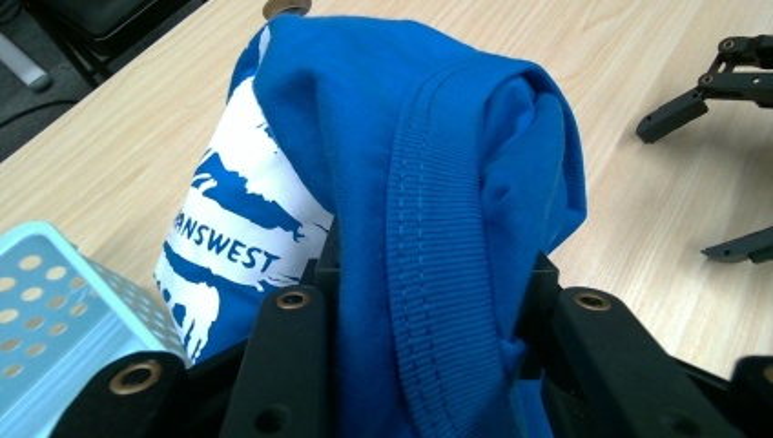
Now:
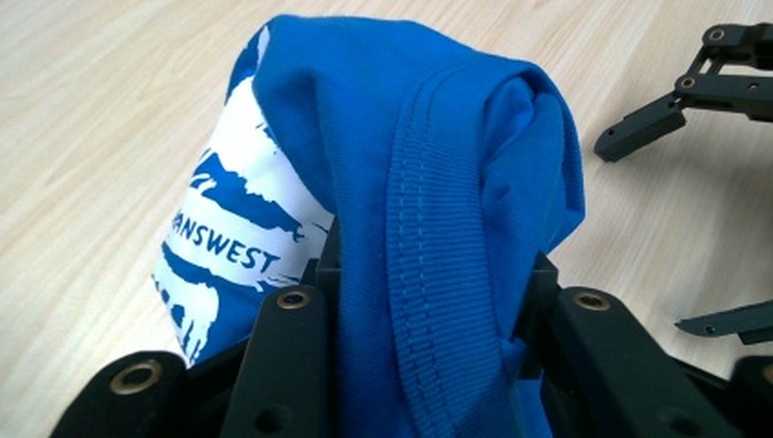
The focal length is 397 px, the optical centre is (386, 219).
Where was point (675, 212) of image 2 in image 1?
[703, 180]
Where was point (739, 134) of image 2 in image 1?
[755, 121]
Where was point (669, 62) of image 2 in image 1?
[696, 68]
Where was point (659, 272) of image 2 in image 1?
[690, 223]
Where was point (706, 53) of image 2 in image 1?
[722, 58]
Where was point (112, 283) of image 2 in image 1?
hidden
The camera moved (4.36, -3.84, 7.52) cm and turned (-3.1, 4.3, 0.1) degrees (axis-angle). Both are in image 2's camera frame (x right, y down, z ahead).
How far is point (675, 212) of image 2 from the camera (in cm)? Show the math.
Match in image 1: (703, 180)
Lens distortion: small
Without the rotation = (703, 180) rotated by (3.1, -4.3, -0.1) degrees = (659, 160)
Shift in y = 160 - 212 = -52 px
Pixels from centre = 160 - 219 = -59 px
Depth = (focal length * move down - pixels from centre * move ahead) / shift = (397 * (-3.84) - (-59) * 7.52) / (-52) = (-1524.48 - (-443.68)) / (-52) = -1080.8 / (-52) = 20.8 cm
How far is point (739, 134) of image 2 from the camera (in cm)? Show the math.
Match in image 1: (755, 121)
Lens distortion: small
Without the rotation = (755, 121) rotated by (3.1, -4.3, -0.1) degrees = (708, 104)
Shift in x = 708 - 739 = -31 px
Pixels from centre = 708 - 386 = 322 px
Depth = (focal length * move right - pixels from centre * move ahead) / shift = (397 * 4.36 - 322 * 7.52) / (-31) = (1730.92 - 2421.44) / (-31) = -690.52 / (-31) = 22.3 cm
